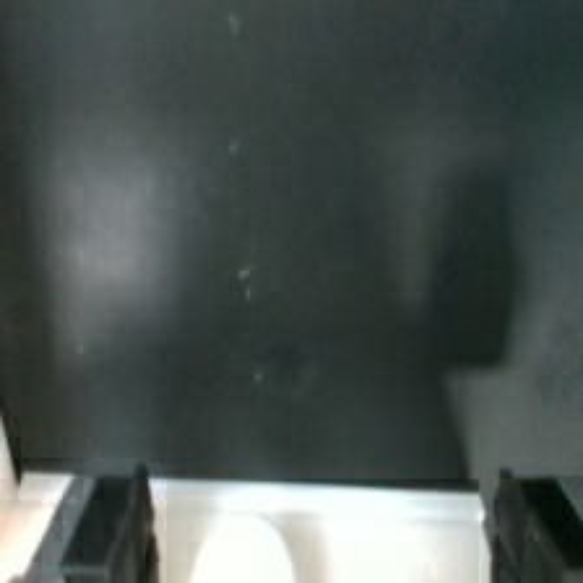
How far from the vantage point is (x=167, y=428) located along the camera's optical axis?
95 millimetres

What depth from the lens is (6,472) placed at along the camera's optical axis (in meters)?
0.092

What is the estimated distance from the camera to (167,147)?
0.246ft

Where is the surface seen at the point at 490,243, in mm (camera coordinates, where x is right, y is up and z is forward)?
(39, 5, 82)

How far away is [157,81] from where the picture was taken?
0.234 ft

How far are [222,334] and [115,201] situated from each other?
25 millimetres

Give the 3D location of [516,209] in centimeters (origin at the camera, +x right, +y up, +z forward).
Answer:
(4.3, 0.8, 8.0)

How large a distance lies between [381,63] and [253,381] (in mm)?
46

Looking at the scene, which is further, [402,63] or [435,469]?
[435,469]

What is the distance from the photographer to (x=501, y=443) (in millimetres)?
99

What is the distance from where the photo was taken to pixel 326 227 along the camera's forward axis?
0.080 m

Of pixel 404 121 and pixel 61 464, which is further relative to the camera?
pixel 61 464

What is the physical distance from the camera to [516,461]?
0.331ft

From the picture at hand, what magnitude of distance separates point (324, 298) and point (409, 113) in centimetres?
2.6

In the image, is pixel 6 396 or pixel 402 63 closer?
pixel 402 63

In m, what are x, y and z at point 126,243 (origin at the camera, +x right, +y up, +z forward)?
(-0.033, 0.005, 0.081)

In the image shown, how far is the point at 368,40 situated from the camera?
2.75 inches

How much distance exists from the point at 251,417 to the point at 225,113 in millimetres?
41

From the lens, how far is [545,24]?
7.0cm

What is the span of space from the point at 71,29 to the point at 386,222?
59mm
